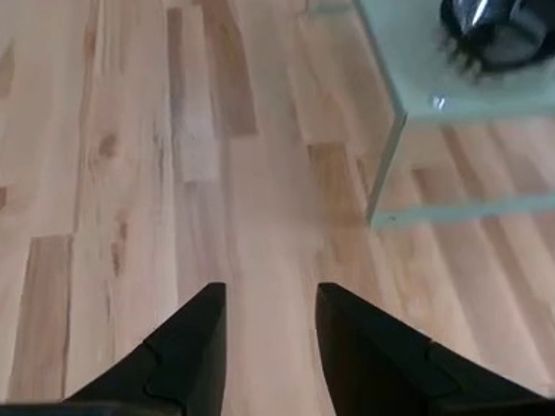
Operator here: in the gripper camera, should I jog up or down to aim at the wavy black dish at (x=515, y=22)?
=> up
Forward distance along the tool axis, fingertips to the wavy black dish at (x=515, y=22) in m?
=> 0.230
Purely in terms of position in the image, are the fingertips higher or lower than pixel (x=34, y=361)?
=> Higher.
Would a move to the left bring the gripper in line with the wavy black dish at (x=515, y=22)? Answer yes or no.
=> No.
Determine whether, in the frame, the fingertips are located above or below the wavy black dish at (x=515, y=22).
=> Below.
